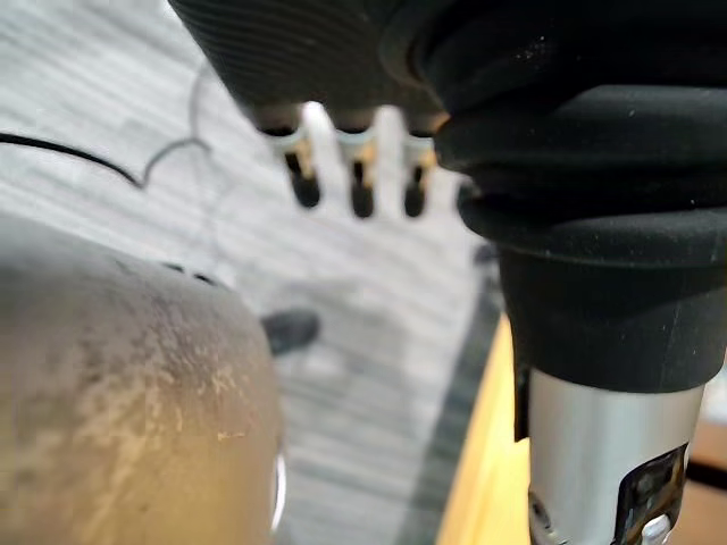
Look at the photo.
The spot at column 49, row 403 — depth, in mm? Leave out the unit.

83

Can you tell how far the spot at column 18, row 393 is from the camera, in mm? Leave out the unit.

79

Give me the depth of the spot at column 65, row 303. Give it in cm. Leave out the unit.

9.9

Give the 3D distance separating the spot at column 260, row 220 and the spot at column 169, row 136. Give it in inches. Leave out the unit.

7.0

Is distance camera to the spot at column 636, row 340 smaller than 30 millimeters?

No

